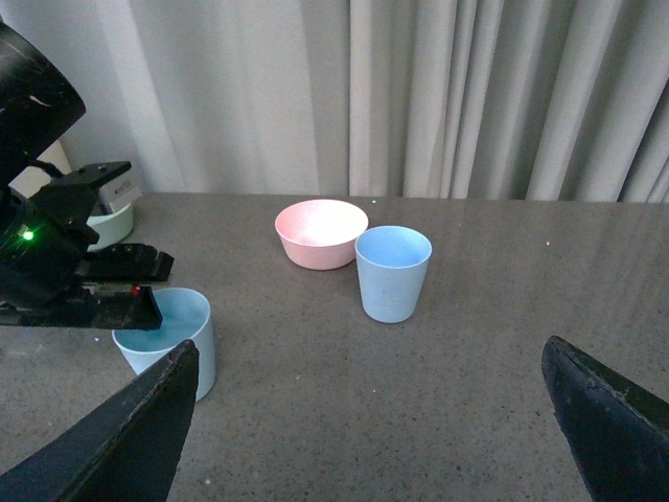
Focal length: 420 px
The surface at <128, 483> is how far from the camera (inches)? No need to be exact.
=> about 3 inches
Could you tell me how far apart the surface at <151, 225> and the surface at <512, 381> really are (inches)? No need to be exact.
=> about 21 inches
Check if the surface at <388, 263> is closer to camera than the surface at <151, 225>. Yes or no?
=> yes
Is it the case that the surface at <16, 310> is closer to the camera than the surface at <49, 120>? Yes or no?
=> no
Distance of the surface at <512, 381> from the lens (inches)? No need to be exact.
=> about 15 inches
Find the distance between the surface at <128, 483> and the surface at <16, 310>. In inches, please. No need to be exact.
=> about 11 inches
